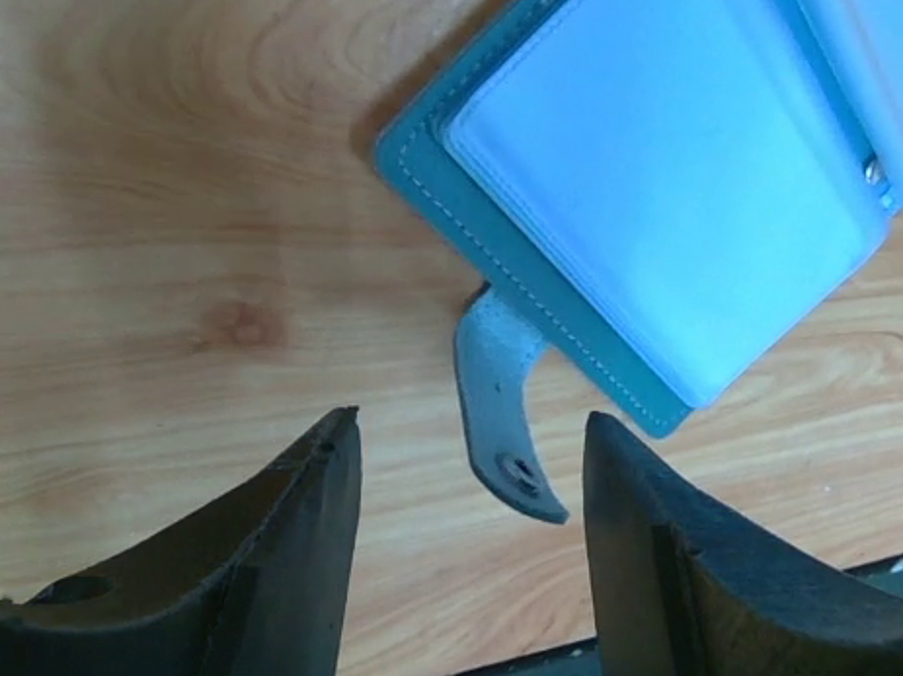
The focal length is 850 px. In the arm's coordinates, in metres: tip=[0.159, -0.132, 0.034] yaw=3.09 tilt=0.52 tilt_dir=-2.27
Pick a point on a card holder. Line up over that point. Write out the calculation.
Card holder: pixel (666, 147)
Spot straight below the gripper: (469, 424)
Error right in the picture ≈ 0.045 m
Error up in the picture ≈ 0.041 m
Picture right, in the arm's axes = (cos(yaw), sin(yaw)) = (cos(3.09), sin(3.09)) = (-0.999, 0.052)
Picture up, in the arm's axes = (-sin(yaw), cos(yaw)) = (-0.052, -0.999)
Move = error right × picture right + error up × picture up = 0.045 × (-0.999, 0.052) + 0.041 × (-0.052, -0.999) = (-0.047, -0.039) m
Target = tip + move = (0.159, -0.132) + (-0.047, -0.039) = (0.112, -0.171) m
Length of the move = √((-0.047)² + (-0.039)²) = 0.061 m
Lined up before moving (within 0.02 m)? 0.061 ≥ 0.02, so no
